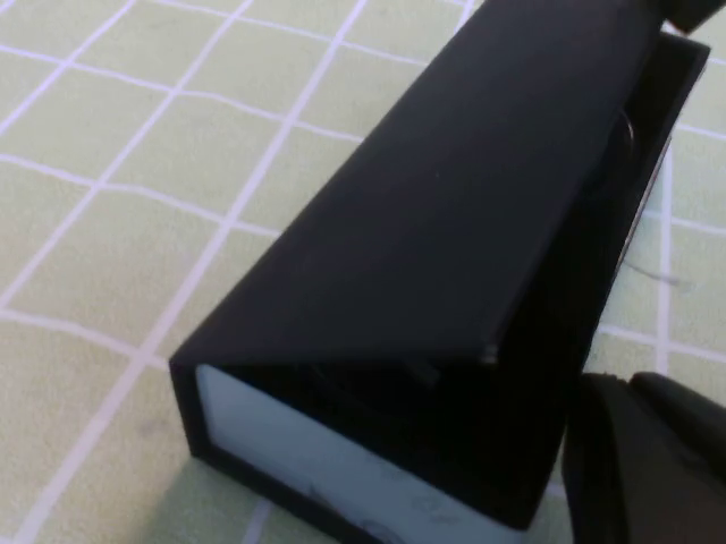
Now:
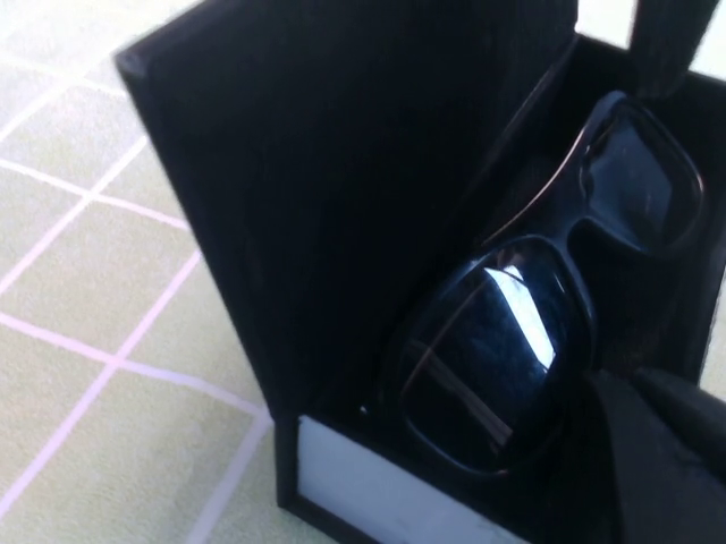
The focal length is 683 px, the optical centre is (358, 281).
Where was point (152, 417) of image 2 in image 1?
[28, 362]
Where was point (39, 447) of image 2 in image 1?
out of view
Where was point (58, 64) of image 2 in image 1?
out of view
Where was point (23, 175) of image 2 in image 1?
out of view
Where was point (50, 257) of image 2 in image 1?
out of view
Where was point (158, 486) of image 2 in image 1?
[31, 426]
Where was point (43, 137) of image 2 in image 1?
out of view
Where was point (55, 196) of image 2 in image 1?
out of view
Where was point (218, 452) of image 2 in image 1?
[93, 392]
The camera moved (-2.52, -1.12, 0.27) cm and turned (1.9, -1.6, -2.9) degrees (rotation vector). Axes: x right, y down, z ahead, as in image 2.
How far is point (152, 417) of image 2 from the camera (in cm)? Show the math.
Match in image 1: (28, 362)
Lens distortion: small
Corrected for the turn = (28, 362) rotated by (-1.9, 1.6, 2.9) degrees = (46, 368)
Shift in x = 46 - 152 = -106 px
Pixels from centre = 46 - 358 = -312 px
Depth = (focal length * move right - pixels from centre * move ahead) / shift = (683 * (-2.52) - (-312) * 0.27) / (-106) = (-1721.16 - (-84.24)) / (-106) = -1636.92 / (-106) = 15.4 cm
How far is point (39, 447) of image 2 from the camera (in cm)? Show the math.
Match in image 1: out of view, so can't triangulate
Depth by eye ≈ 15.1 cm
